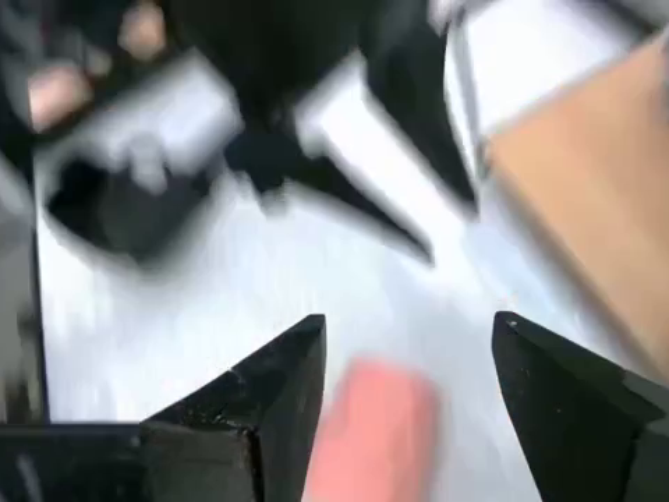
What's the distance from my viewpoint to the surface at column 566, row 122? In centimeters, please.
Approx. 36.8 cm.
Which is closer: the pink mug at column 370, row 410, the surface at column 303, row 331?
The surface at column 303, row 331.
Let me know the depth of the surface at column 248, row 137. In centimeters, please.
Approx. 16.9 cm.
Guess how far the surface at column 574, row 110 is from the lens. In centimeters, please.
Approx. 37.0 cm.
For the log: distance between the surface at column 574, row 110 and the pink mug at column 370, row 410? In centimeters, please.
Approx. 30.6 cm.
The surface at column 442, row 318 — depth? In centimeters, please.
Approx. 38.8 cm.
